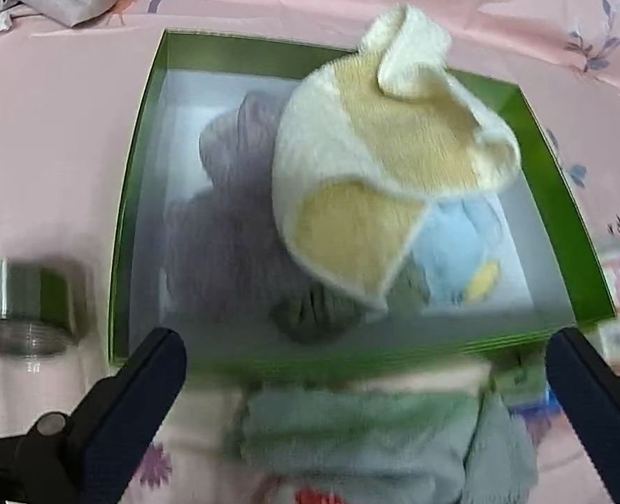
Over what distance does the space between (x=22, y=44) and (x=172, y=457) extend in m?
0.328

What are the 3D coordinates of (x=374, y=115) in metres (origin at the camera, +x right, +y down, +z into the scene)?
(0.032, -0.070, 0.212)

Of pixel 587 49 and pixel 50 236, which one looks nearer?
pixel 50 236

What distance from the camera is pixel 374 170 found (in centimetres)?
16.9

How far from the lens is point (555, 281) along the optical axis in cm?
25.6

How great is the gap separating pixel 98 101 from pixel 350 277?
0.226 meters

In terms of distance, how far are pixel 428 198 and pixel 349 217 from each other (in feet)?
0.117

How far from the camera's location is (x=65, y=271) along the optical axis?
215 millimetres

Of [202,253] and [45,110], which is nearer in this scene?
[202,253]

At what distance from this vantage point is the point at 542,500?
20.9cm

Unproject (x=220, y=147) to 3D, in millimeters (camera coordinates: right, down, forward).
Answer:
(-48, -54, 220)

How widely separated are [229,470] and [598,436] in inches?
6.94

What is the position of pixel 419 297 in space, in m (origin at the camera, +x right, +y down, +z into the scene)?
(0.053, 0.023, 0.204)

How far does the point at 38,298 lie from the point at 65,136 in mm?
138

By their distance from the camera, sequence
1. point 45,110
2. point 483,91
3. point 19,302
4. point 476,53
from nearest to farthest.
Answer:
point 19,302, point 45,110, point 483,91, point 476,53

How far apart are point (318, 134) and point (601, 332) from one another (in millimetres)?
183

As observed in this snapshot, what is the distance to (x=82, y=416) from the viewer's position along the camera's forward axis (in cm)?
7.3

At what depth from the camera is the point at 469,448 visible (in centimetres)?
21.4

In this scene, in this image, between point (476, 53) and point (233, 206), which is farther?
point (476, 53)

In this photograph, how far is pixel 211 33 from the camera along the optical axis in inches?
9.20

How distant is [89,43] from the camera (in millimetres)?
292

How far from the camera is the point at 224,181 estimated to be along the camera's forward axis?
210 millimetres

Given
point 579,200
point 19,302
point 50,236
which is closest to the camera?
point 19,302
